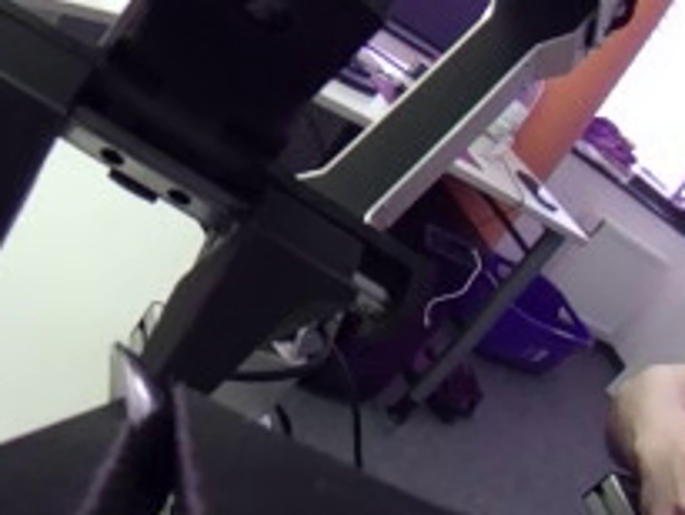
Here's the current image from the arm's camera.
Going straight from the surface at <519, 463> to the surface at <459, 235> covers 0.93 metres.
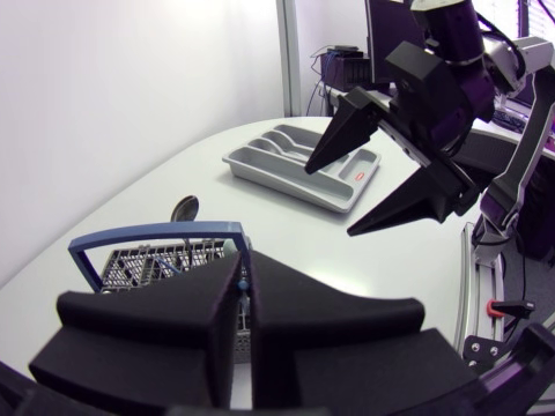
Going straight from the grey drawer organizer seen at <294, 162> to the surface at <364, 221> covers 0.48 metres.
